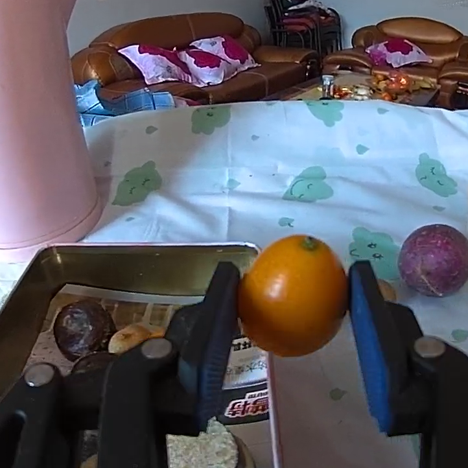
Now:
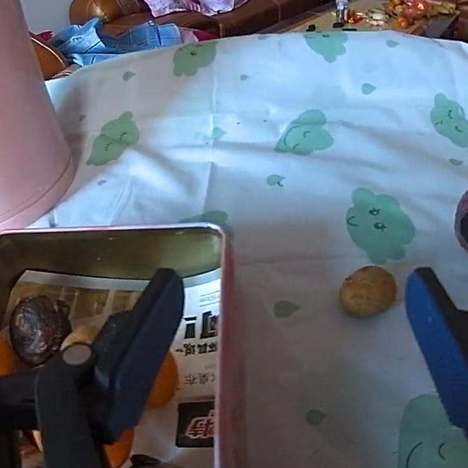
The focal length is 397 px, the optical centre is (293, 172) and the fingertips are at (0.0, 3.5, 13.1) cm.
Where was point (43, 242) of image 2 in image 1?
[91, 256]
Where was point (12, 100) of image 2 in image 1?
[56, 134]
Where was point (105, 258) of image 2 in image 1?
[146, 274]
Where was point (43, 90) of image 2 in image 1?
[81, 131]
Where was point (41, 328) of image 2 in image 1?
[91, 323]
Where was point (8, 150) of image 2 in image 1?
[50, 180]
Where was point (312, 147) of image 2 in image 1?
[315, 197]
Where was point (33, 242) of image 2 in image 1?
[80, 255]
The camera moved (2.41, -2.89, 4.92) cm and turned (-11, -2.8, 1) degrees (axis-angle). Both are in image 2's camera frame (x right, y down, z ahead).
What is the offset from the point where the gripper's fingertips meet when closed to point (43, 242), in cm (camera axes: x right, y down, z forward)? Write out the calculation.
Same point in image 1: (91, 256)
Lens distortion: too large to triangulate
Estimated depth ≈ 19.3 cm
Right of the camera ≈ -14.4 cm
Down from the camera ≈ 4.0 cm
From the fingertips = (right, down, depth) - fingertips = (-14.4, 4.0, 19.3) - (0.0, 3.5, 13.1) = (-14.4, 0.5, 6.2) cm
Between the fingers? no
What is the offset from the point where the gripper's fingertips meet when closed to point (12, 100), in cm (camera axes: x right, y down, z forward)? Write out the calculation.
Same point in image 1: (56, 134)
Lens distortion: too large to triangulate
Estimated depth ≈ 23.2 cm
Right of the camera ≈ -20.4 cm
Down from the camera ≈ -5.2 cm
From the fingertips = (right, down, depth) - fingertips = (-20.4, -5.2, 23.2) - (0.0, 3.5, 13.1) = (-20.4, -8.7, 10.1) cm
Between the fingers? no
